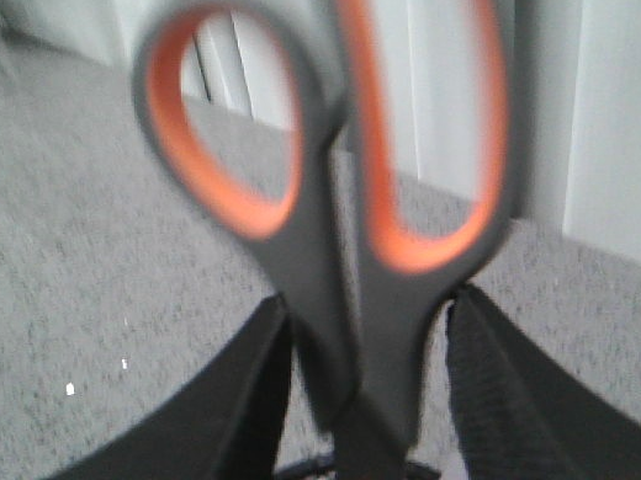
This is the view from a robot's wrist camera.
Quick one: fingertip distance to the scissors at (326, 260)? Answer: 2.1 cm
